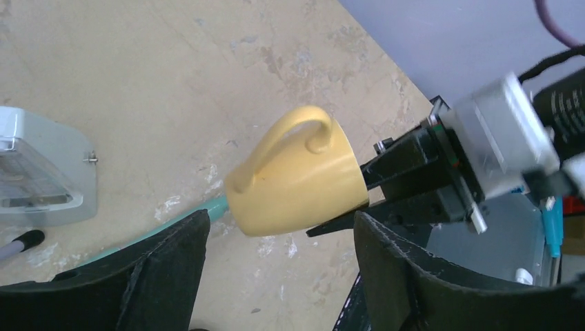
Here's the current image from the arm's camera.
In a nearest-first ordering of the yellow mug and the teal tube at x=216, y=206 by distance from the camera, would placing the teal tube second be correct or wrong?
correct

At a constant speed, which of the teal tube or the yellow mug would the camera reach sooner if heading straight for it?
the yellow mug

